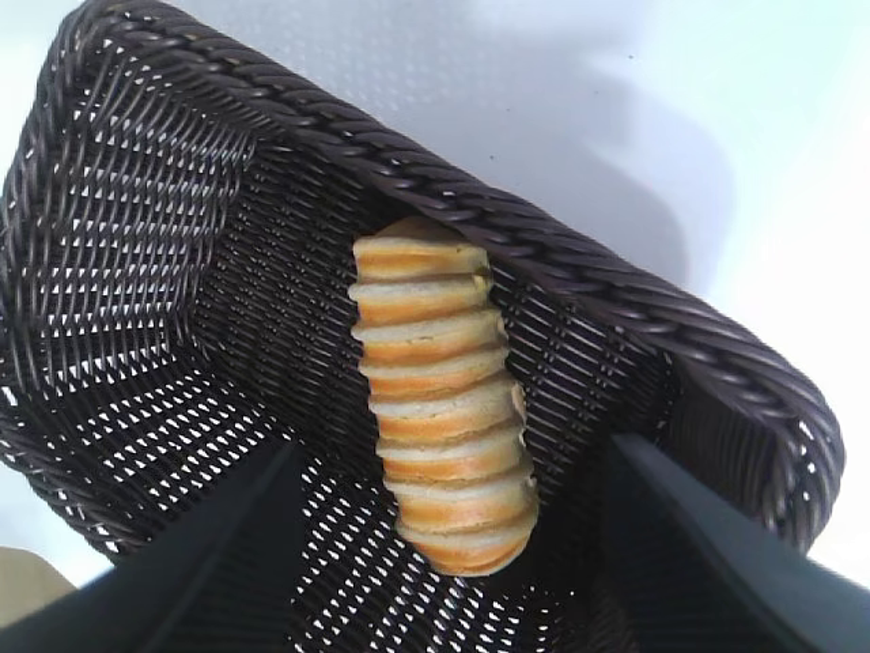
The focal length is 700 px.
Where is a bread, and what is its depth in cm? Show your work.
Position in the image: (445, 402)
Edge pixels: (408, 220), (480, 574)
Span in the image = √((480 − 408)² + (574 − 220)²) = 361 px
Real span ≈ 13.9 cm
Depth = focal length × real span / span in the image = 700 × 13.9 / 361 = 27.0 cm
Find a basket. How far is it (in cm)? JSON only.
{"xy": [192, 191], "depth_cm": 32.8}
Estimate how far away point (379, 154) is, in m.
0.21
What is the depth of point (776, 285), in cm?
28.8
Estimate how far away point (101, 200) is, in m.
0.29
